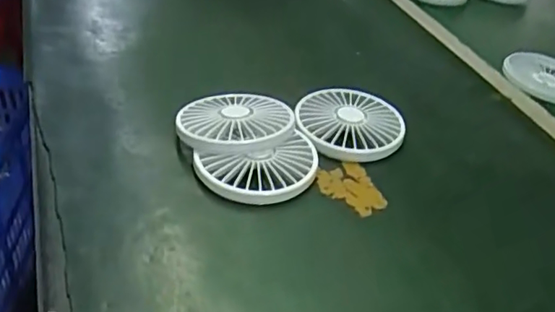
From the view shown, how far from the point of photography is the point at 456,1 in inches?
29.52

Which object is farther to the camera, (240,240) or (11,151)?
(11,151)

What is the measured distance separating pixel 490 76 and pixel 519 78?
1.42 inches

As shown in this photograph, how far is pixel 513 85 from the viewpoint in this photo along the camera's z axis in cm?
55.7

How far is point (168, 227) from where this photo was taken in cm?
36.1

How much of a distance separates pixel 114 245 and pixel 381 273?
0.533ft

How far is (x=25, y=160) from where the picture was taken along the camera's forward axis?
3.615 ft

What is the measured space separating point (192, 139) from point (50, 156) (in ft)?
0.33

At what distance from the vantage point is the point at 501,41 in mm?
786

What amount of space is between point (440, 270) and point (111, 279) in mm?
198

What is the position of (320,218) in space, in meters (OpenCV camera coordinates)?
(0.029, 0.042, 0.385)

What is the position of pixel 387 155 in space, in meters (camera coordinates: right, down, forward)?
(0.086, 0.000, 0.442)

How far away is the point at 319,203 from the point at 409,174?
0.254 ft

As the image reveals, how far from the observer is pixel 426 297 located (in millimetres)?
336

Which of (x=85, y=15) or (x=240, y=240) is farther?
(x=85, y=15)

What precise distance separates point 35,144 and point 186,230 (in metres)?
0.14

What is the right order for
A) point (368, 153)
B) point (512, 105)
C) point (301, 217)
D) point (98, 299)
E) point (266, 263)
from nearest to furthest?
point (98, 299) → point (266, 263) → point (301, 217) → point (368, 153) → point (512, 105)

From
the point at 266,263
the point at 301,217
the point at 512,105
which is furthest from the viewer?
the point at 512,105

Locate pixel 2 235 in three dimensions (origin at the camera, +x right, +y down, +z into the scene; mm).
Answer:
(-447, 130, 924)

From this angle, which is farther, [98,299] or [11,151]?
[11,151]

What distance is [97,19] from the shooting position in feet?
1.92

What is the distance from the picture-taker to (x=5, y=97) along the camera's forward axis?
3.498ft

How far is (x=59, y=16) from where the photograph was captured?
578 mm
